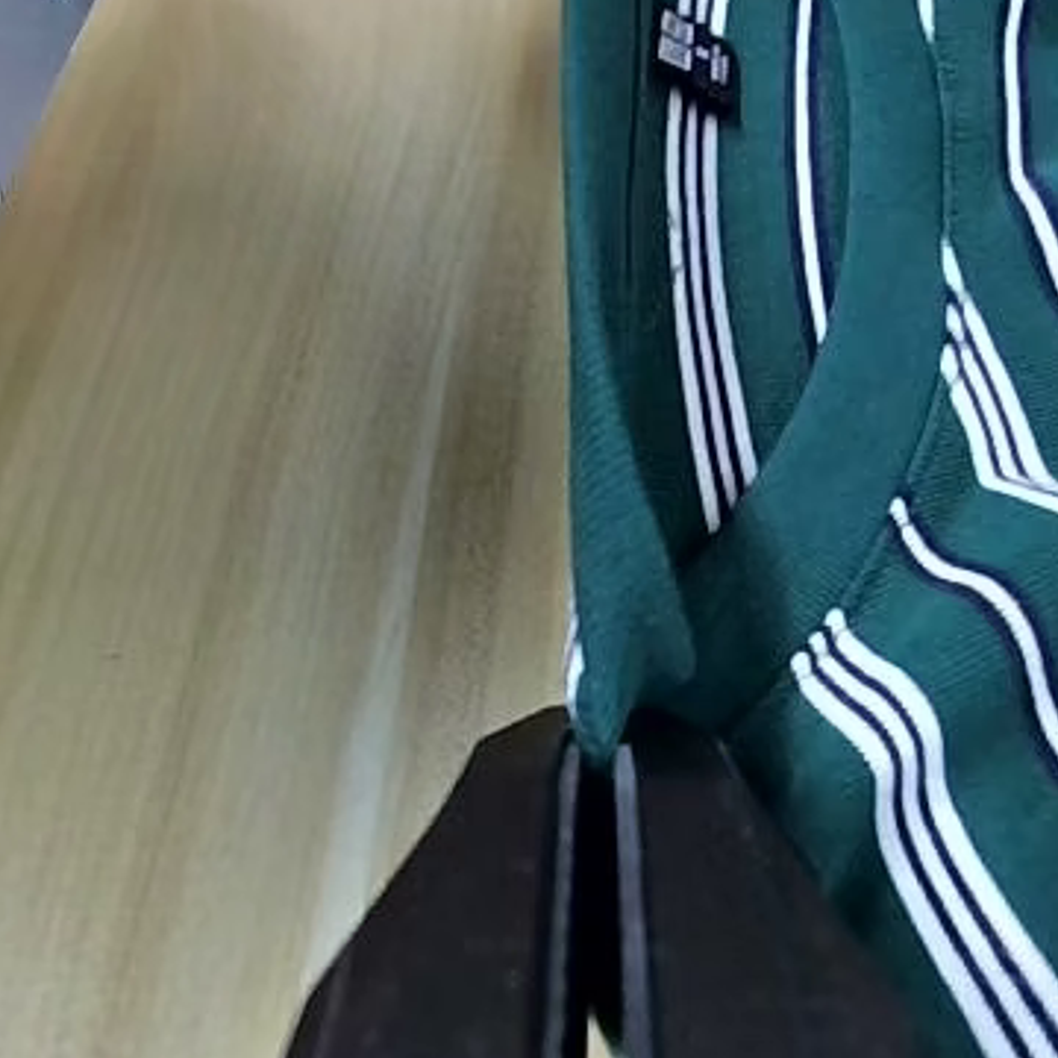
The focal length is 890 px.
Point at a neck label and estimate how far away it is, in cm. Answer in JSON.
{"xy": [697, 48], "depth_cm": 14.6}
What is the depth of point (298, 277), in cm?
17.1
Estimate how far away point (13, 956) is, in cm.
12.4
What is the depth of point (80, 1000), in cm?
12.0
